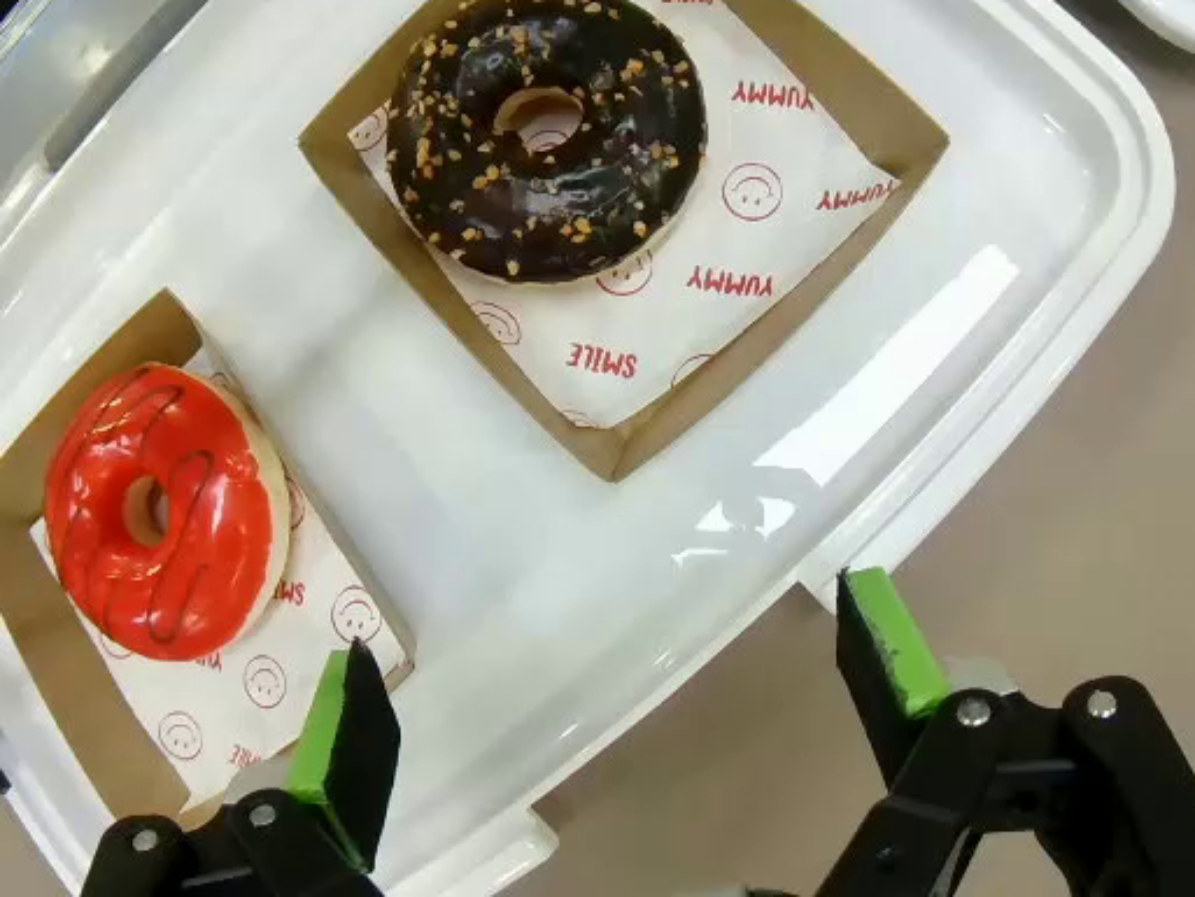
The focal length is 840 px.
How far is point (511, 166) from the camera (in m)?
0.224
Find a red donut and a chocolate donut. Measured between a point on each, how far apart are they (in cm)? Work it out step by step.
Red donut: pixel (157, 436), depth ≈ 24.3 cm
Chocolate donut: pixel (555, 215), depth ≈ 22.1 cm
Difference across the image ≈ 13.6 cm
Depth difference = 24.3 - 22.1 = 2.2 cm
Straight-line distance = √(difference across the image² + depth difference²) = √(13.6² + 2.2²) = 13.8 cm
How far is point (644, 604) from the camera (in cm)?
23.2
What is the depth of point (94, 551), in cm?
24.1
